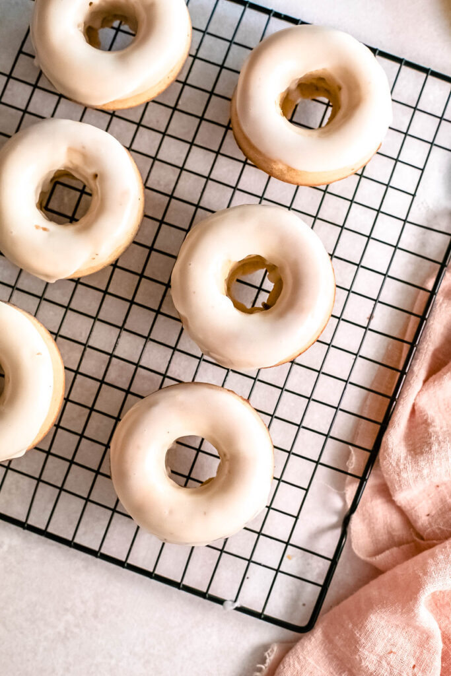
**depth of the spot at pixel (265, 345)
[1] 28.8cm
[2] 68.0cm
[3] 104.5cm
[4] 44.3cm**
[4] 44.3cm

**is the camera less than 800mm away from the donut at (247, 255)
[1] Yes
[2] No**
[1] Yes

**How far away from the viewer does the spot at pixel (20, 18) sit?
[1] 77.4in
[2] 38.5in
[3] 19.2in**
[3] 19.2in

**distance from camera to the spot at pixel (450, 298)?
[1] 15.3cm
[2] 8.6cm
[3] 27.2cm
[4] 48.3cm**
[4] 48.3cm

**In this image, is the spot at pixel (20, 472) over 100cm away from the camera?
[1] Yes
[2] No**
[2] No

